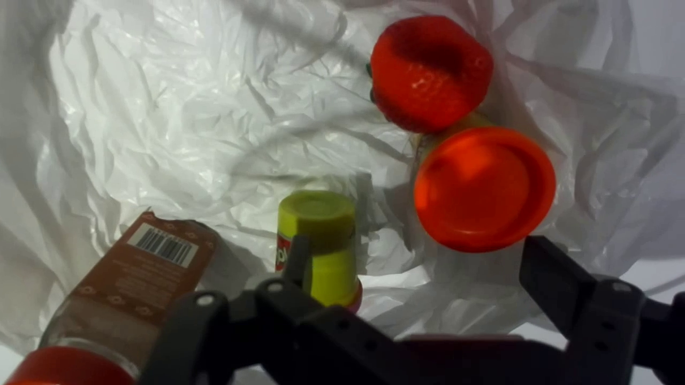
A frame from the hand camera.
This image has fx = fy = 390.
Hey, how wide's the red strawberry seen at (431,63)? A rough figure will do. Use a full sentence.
The width across the red strawberry seen at (431,63) works out to 2 inches.

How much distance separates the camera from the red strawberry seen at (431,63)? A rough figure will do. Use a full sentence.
Seen from the camera, the red strawberry seen at (431,63) lies at a depth of 5 inches.

